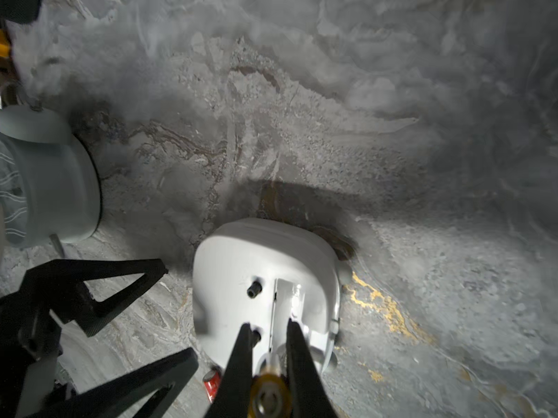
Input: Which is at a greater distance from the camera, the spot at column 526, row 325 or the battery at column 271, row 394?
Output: the spot at column 526, row 325
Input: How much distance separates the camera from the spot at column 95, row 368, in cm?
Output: 30.8 cm
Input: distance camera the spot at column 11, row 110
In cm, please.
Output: 19.0 cm
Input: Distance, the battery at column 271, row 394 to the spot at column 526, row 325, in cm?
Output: 13.3 cm
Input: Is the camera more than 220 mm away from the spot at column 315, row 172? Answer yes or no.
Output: no
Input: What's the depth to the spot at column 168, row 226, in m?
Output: 0.205 m
